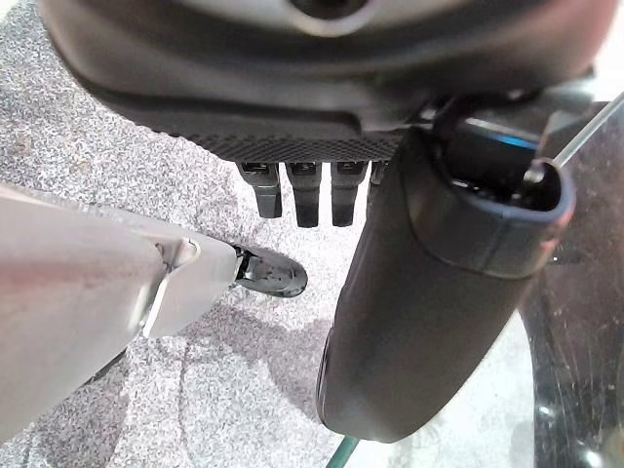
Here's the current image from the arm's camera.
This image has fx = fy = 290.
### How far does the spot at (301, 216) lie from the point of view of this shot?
about 195 millimetres

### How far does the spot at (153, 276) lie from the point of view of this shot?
about 163 millimetres

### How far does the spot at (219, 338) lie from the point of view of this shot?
about 490 millimetres

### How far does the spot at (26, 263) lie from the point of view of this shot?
about 89 millimetres

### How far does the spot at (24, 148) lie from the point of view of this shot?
about 436 millimetres

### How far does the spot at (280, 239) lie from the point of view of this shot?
about 527 millimetres

